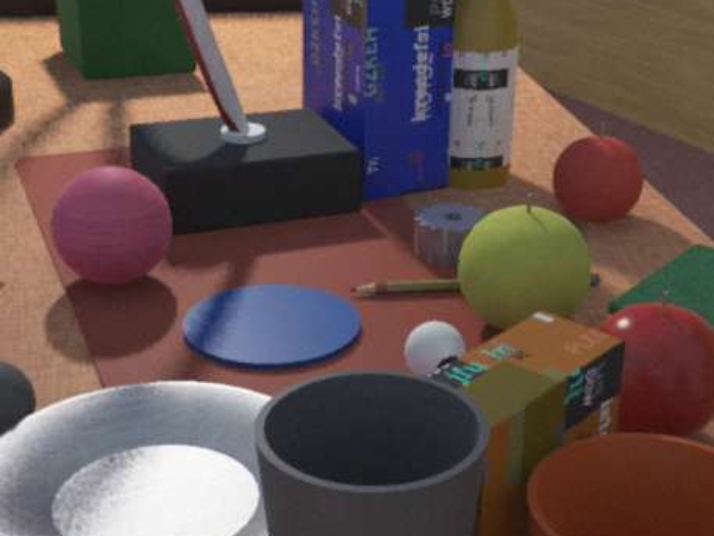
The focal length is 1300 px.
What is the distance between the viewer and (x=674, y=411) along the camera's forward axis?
57.1 cm

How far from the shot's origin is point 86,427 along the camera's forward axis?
23.26 inches

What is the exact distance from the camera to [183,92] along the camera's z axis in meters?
1.110

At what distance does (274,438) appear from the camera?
1.357 ft

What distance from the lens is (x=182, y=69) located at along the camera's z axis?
1.152 metres

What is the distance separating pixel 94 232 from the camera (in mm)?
716
